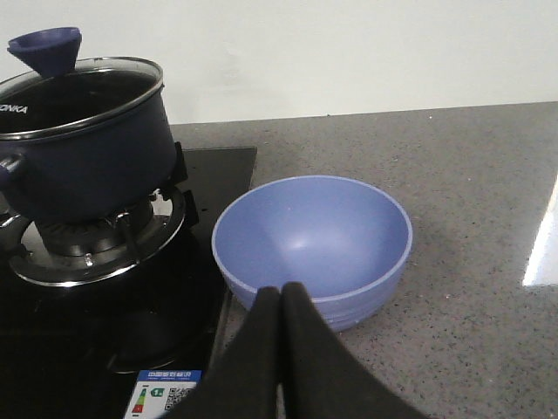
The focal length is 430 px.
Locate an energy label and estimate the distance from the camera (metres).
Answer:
(166, 392), 0.301 metres

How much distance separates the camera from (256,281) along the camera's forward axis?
0.359m

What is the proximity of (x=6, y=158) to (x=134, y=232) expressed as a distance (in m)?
0.136

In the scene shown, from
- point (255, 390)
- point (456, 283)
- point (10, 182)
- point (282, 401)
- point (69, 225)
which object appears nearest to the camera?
point (255, 390)

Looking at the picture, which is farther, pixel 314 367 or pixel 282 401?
pixel 282 401

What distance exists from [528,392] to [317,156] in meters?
0.356

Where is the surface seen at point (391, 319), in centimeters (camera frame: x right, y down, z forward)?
(8.6, 9.4, 33.9)

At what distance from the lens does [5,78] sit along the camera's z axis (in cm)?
66.2

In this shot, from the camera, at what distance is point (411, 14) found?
0.581m

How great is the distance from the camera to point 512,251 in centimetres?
38.8

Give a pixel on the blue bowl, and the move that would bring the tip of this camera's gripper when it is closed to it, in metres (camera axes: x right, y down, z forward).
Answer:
(313, 236), offset (0.029, 0.003, 0.289)

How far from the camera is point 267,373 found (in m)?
0.073

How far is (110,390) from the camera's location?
30.5 cm

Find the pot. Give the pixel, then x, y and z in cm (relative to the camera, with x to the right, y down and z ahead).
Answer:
(86,165), at (-15.7, -2.8, 34.4)

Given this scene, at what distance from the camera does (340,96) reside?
0.652 meters

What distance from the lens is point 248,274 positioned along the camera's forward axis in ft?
1.174

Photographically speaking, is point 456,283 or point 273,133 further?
point 273,133

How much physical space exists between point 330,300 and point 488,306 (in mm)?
156

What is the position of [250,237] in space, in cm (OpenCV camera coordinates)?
(-2.8, 3.3, 37.9)

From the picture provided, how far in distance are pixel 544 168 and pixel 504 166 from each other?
0.042m
